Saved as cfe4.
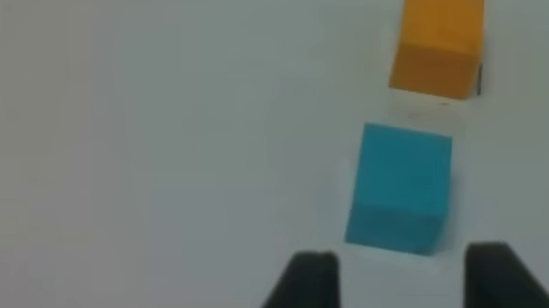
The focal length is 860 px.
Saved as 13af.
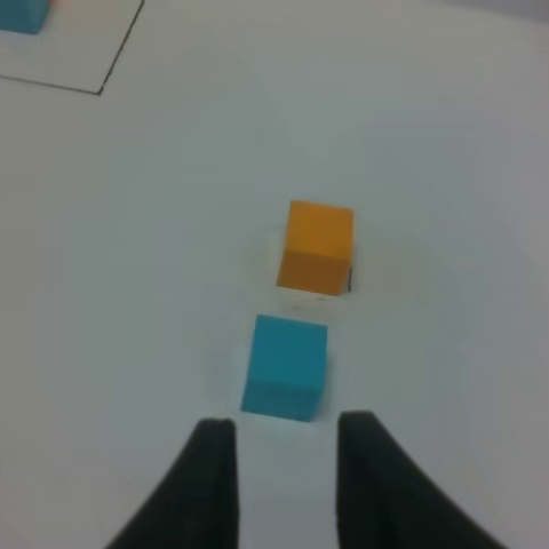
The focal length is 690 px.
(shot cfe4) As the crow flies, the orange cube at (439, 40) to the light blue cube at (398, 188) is 3.3 inches.
